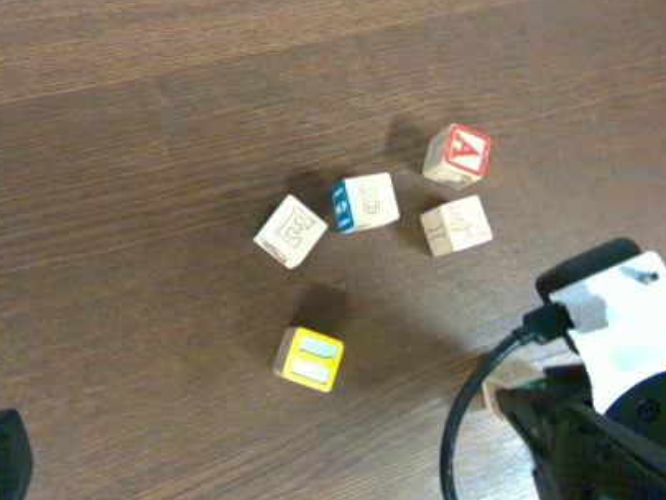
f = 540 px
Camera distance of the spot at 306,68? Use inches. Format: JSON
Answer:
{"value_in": 14.6}
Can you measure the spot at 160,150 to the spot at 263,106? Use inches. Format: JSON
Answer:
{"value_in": 3.0}
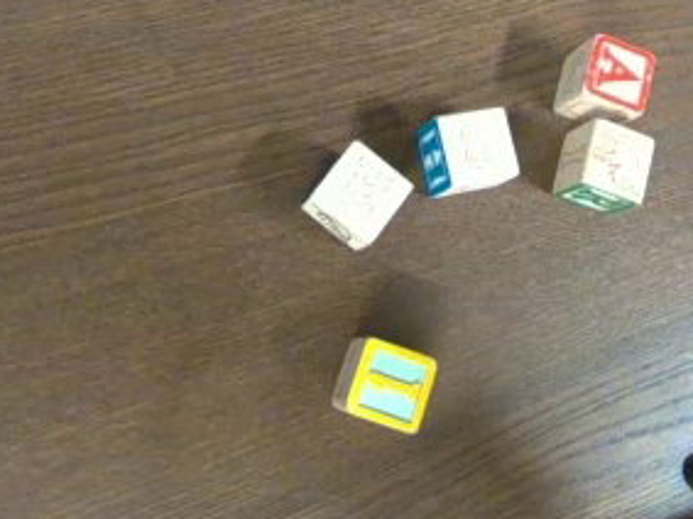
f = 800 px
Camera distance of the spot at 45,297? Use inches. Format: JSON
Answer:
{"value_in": 12.5}
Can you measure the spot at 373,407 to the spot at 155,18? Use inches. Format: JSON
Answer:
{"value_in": 7.4}
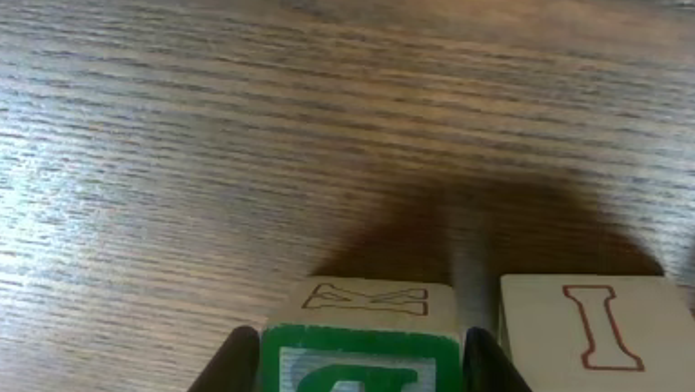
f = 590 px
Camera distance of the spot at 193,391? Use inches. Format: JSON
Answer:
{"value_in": 2.9}
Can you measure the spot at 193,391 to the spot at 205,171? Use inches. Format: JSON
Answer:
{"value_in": 1.8}
